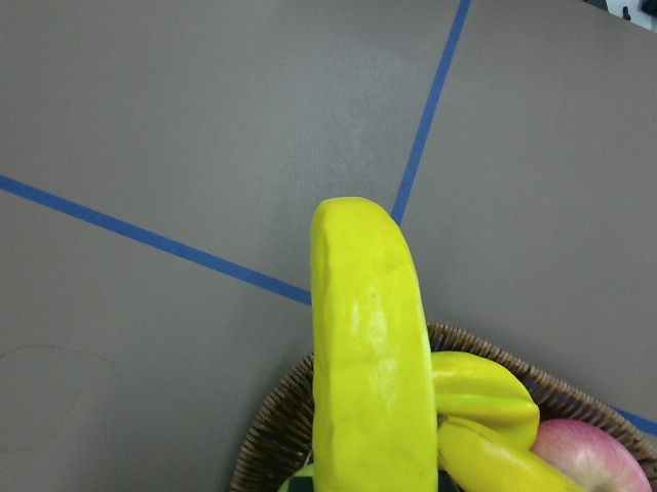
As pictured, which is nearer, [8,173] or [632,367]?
[8,173]

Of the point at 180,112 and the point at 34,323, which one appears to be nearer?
the point at 34,323

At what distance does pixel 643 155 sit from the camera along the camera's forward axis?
437mm

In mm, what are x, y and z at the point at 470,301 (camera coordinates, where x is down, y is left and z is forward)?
(47, -117, 390)

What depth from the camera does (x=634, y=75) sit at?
0.454 m

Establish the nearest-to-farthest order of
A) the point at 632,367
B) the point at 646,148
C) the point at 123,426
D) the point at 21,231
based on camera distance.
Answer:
the point at 123,426, the point at 21,231, the point at 632,367, the point at 646,148

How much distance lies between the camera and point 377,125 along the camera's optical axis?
41.2 centimetres

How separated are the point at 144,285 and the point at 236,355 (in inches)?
3.45

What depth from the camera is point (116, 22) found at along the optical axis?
0.404 metres

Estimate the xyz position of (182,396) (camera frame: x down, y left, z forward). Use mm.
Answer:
(110, 106, 343)

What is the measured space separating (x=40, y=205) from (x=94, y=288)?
0.079 meters

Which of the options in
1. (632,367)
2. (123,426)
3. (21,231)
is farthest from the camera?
(632,367)

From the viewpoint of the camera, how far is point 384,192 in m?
0.400

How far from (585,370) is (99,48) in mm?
486

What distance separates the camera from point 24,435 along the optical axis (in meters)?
0.327

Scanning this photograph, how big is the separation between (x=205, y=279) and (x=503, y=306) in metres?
0.242

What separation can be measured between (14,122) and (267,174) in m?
0.203

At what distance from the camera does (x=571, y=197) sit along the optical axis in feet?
1.378

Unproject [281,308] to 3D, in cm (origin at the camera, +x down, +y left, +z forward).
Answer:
(4.9, 3.6, 36.6)

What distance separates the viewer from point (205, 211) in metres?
0.374

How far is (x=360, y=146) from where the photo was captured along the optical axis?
406 millimetres

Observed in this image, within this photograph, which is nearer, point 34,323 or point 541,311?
point 34,323

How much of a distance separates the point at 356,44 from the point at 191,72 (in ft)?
0.486
